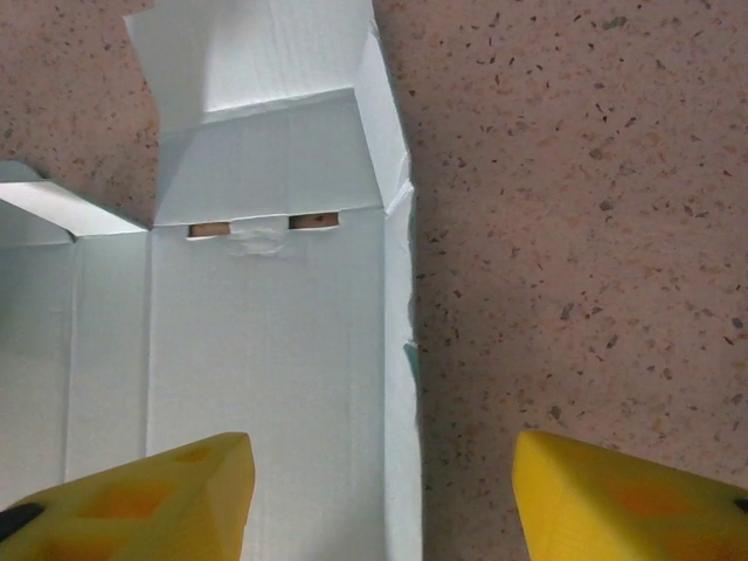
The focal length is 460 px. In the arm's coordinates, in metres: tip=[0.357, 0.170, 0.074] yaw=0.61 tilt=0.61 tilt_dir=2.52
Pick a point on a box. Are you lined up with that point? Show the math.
Box: pixel (253, 314)
Spot straight below the gripper: (424, 408)
Offset right in the image ≈ -0.063 m
Offset up in the image ≈ 0.033 m
Image right, in the arm's axes = (cos(yaw), sin(yaw)) = (cos(0.61), sin(0.61)) = (0.820, 0.573)
Image up, in the arm's axes = (-sin(yaw), cos(yaw)) = (-0.573, 0.820)
Move = offset right × image right + offset up × image up = -0.063 × (0.820, 0.573) + 0.033 × (-0.573, 0.820) = (-0.071, -0.009) m
Goal = tip + move = (0.357, 0.170) + (-0.071, -0.009) = (0.286, 0.161) m
Length of the move = √((-0.071)² + (-0.009)²) = 0.072 m
Lined up (within 0.02 m)? 0.072 ≥ 0.02, so no
